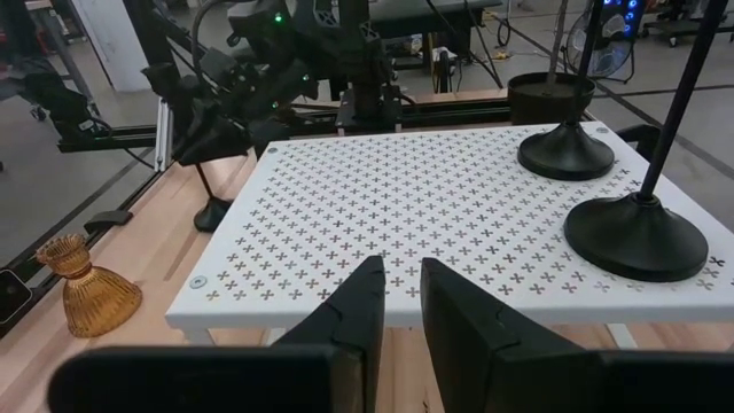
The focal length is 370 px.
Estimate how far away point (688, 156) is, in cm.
195.6
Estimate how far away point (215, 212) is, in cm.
49.4
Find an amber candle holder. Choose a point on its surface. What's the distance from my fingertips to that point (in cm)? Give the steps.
Where the fingertips would meet: at (403, 272), depth: about 10.9 cm
Amber candle holder: at (103, 298), depth: about 36.5 cm
Forward = object depth - fingertip depth = 36.5 - 10.9 = 25.6 cm
Right of the fingertips: about -27.1 cm
Down from the fingertips: about 7.0 cm
Total distance = sqrt(forward^2 + right^2 + down^2) = sqrt(25.6^2 + (-27.1)^2 + 7.0^2) = 37.9 cm
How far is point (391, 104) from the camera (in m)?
0.694
